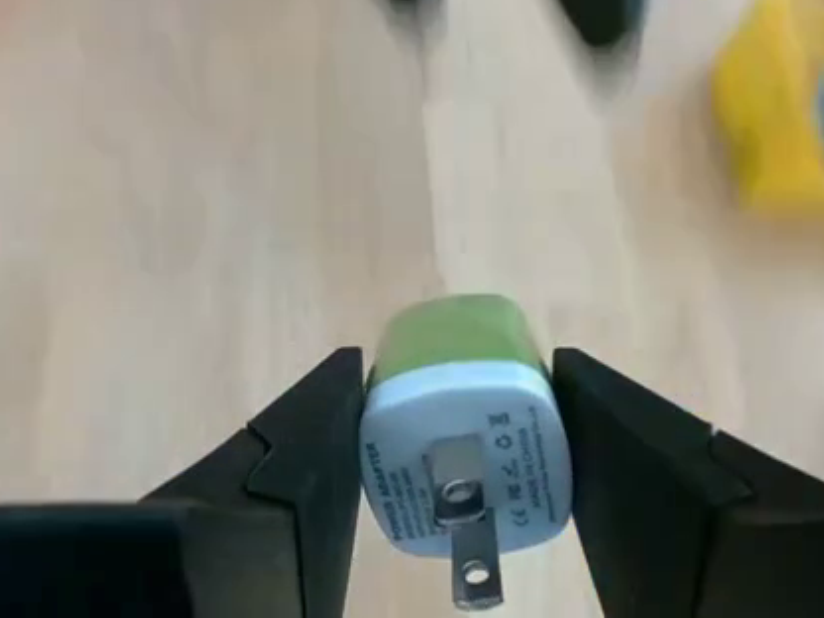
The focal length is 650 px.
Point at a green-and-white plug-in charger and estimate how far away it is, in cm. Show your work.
Pixel: (462, 432)
Edge pixels: (365, 482), (562, 422)
Apparent size = sqrt((562 - 365)**2 + (482 - 422)**2) = 206 px
Real size ~ 2.8 cm
Distance from the camera = focal length * real size / apparent size = 650 * 2.8 / 206 = 8.8 cm
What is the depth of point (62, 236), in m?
0.221
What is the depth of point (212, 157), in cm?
24.7
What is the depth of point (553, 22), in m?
0.326
